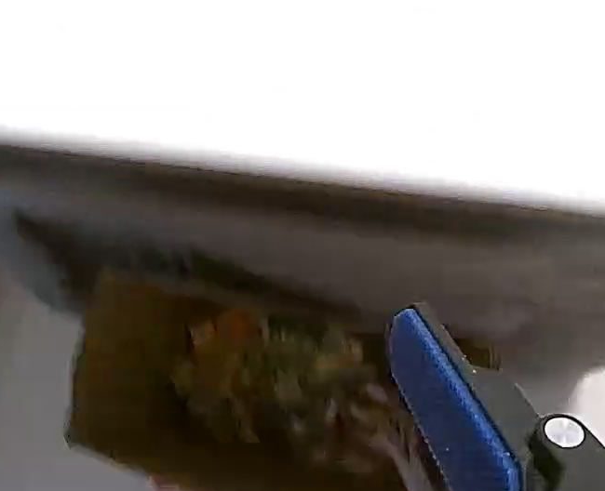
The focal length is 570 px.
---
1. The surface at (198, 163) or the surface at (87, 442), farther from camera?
surface at (87, 442)
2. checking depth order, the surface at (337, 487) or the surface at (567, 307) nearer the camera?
surface at (567, 307)
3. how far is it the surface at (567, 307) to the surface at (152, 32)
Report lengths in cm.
30.8
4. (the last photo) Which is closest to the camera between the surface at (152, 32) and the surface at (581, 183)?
surface at (581, 183)
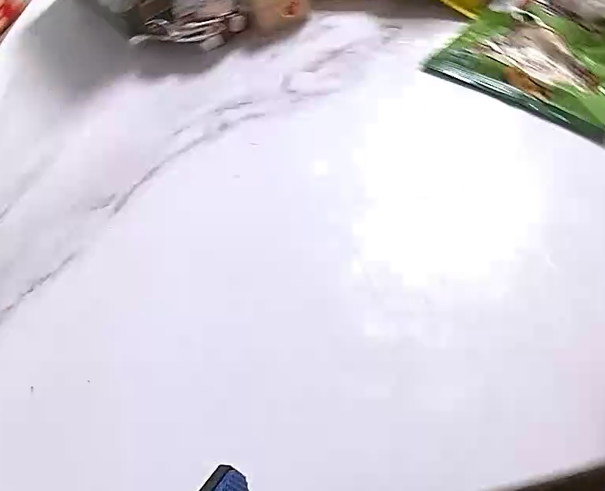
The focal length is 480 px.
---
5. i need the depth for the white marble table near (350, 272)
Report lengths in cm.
19.7
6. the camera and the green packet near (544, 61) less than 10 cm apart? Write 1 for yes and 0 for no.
0
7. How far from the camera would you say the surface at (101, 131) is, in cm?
27.7
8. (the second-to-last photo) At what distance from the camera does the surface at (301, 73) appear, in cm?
18.5
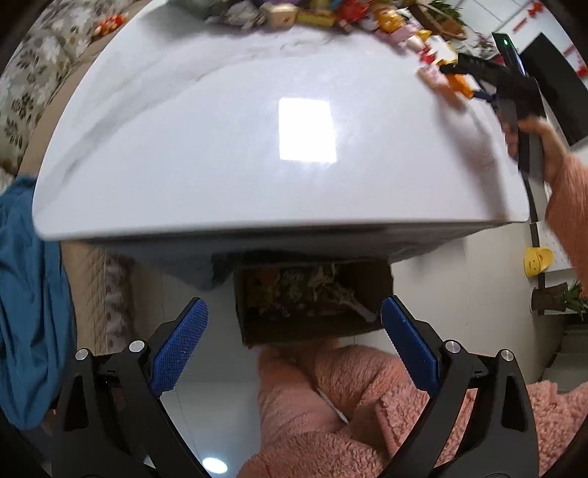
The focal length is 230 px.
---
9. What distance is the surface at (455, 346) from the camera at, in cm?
6.0
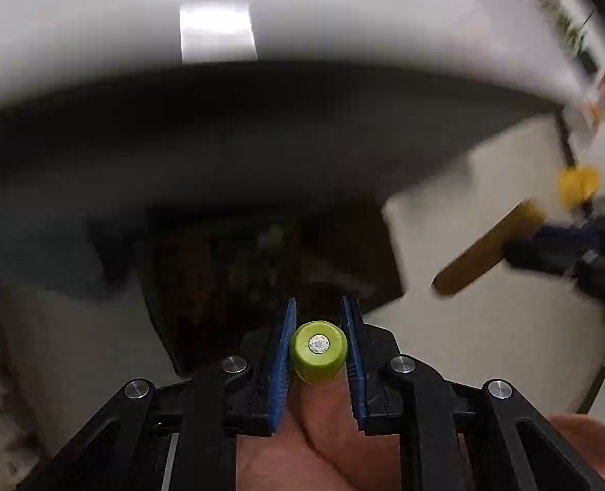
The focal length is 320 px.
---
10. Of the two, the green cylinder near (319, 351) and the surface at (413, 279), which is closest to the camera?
green cylinder near (319, 351)
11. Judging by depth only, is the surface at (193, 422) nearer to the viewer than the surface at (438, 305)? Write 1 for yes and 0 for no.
1
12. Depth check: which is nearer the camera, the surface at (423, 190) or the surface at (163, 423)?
surface at (163, 423)
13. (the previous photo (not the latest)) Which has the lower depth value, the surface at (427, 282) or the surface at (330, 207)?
surface at (330, 207)
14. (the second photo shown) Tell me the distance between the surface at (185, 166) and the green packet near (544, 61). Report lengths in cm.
20.5
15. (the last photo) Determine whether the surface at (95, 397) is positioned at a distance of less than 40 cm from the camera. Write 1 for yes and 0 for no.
0
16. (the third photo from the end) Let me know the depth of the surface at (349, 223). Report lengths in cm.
21.0
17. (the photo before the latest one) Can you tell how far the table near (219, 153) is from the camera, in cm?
15.7
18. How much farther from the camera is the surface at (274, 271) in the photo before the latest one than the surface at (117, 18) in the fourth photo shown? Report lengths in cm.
66.5
